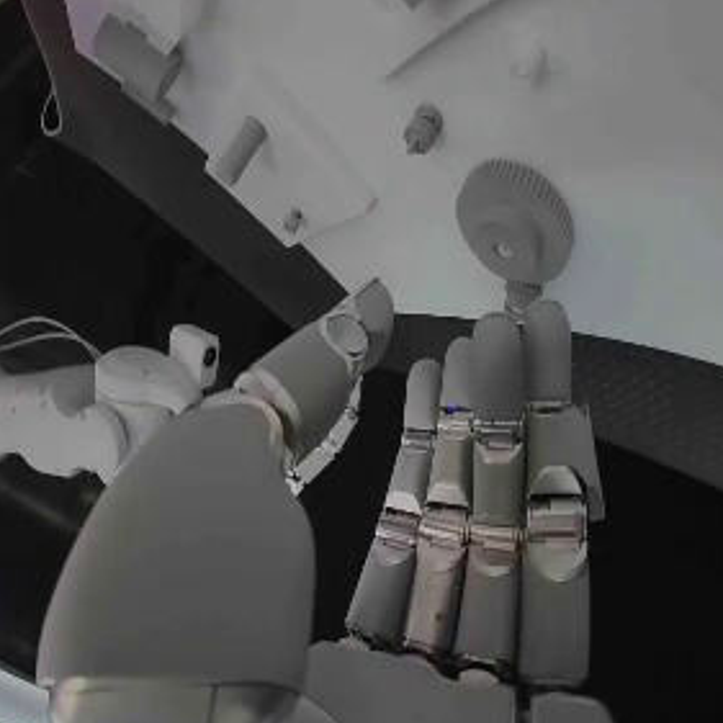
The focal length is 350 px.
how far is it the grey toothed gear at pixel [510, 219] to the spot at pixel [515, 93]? Best guess: 0.049 m.
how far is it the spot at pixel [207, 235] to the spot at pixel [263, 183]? Best guess: 0.272 m.
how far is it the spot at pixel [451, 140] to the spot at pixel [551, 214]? Best guess: 0.056 m.
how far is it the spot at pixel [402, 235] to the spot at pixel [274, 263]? Best guess: 0.247 m.
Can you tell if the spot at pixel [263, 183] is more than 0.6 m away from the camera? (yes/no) No
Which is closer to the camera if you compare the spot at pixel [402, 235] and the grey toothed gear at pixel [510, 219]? That would be the grey toothed gear at pixel [510, 219].
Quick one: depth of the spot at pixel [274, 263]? It's 0.458 m away.
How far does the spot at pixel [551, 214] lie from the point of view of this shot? Somewhere near 0.148 m.
